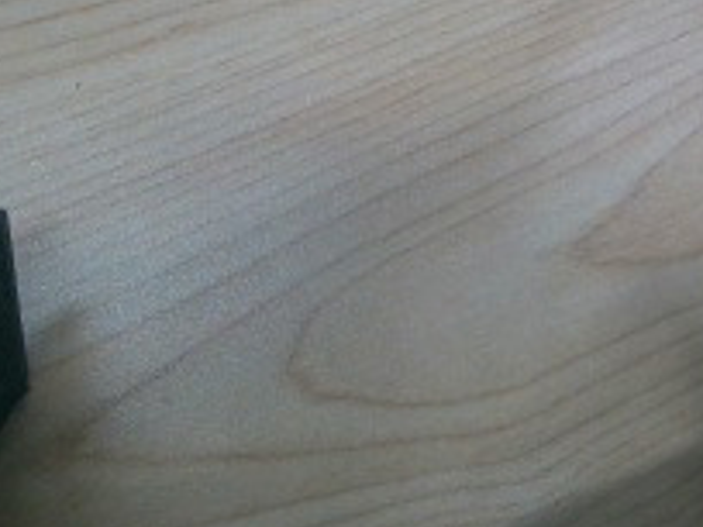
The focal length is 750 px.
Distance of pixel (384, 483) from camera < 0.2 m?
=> yep
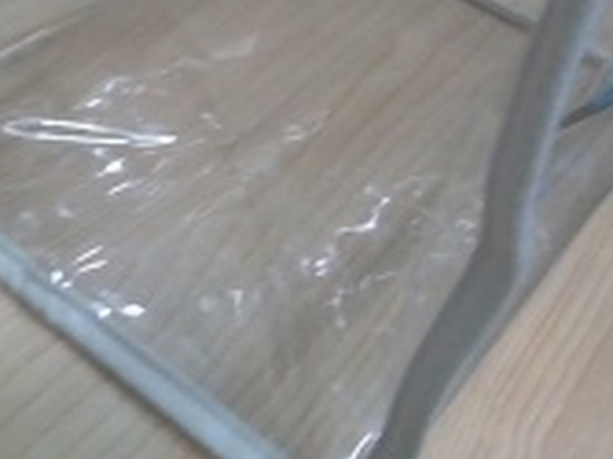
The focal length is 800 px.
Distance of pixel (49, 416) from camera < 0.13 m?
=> nope
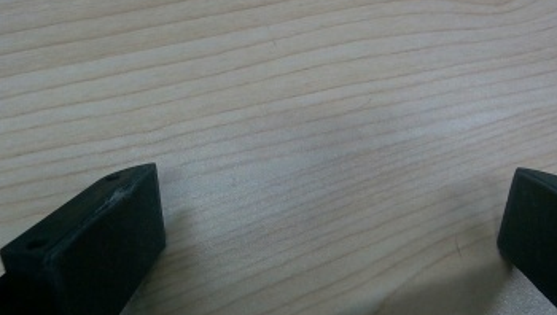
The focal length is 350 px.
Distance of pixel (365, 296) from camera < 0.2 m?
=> yep
